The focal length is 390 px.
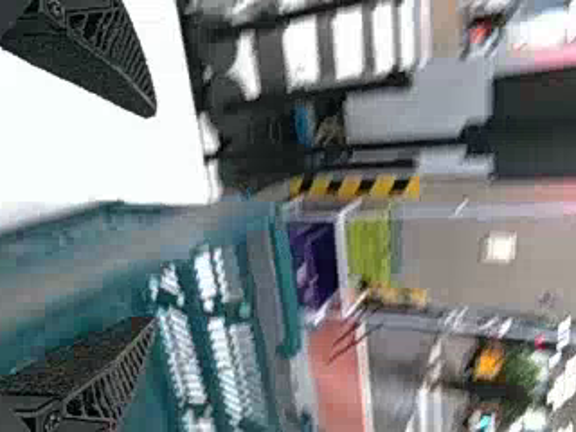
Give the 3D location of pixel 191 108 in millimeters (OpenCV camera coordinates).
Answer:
(-150, -169, 621)

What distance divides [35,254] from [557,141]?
3.913 feet

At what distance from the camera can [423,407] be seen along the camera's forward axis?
17.239 ft

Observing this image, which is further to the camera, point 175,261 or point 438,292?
point 438,292

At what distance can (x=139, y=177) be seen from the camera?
1.772ft

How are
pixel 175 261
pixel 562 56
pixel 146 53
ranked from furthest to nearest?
pixel 562 56, pixel 146 53, pixel 175 261

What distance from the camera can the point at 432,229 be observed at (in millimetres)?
2031

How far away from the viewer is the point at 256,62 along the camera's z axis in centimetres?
212.3

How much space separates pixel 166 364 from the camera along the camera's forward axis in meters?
0.563

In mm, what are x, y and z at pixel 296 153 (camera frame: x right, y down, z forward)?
(29, -209, 1314)

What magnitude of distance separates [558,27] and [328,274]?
627.3cm

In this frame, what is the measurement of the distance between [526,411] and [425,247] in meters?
3.438

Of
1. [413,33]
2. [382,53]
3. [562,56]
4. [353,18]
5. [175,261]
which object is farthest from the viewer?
[413,33]

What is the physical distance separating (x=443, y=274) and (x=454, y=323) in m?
0.326

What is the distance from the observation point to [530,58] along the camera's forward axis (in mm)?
1660

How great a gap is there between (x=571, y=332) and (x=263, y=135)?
1.738m

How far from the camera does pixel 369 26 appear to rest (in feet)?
11.738

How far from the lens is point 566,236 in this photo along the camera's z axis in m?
1.709

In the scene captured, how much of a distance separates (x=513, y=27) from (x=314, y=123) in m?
5.670

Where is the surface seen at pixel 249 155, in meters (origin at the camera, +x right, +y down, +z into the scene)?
(-0.149, -0.236, 1.538)

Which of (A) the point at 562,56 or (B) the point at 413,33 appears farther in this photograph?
(B) the point at 413,33

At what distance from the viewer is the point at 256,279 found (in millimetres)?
411
